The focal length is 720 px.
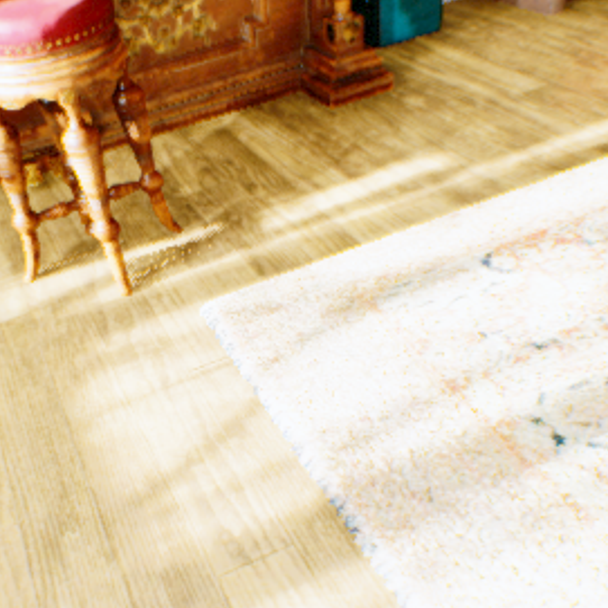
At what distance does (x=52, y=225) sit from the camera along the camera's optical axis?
2.31 meters

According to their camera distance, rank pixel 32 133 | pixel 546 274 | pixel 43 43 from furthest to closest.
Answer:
pixel 32 133 → pixel 546 274 → pixel 43 43

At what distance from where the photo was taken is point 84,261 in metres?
2.12

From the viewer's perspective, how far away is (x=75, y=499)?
139cm

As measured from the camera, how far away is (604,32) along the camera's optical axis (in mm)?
3194

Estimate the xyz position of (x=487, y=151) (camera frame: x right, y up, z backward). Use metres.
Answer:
(0.56, 0.48, -2.46)

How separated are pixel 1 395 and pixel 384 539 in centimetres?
98

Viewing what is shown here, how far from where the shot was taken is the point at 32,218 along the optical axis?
194cm

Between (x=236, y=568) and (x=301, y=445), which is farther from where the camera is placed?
(x=301, y=445)

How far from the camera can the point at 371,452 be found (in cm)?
141

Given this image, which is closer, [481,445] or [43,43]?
[481,445]

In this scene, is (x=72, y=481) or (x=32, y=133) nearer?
(x=72, y=481)

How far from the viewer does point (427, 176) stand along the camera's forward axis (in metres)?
2.36

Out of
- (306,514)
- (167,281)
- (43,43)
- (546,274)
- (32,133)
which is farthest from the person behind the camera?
(32,133)

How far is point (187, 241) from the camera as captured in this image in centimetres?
216

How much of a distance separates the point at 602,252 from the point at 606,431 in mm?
603

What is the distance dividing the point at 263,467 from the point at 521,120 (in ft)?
5.61

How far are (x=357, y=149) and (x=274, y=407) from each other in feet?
4.19

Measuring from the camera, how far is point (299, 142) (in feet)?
8.68

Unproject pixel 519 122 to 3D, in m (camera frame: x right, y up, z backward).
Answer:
(0.70, 0.60, -2.61)

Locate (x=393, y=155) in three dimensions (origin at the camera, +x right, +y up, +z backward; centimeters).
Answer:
(28, 48, -249)

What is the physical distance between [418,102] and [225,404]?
1.67 metres

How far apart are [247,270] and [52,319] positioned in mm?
557
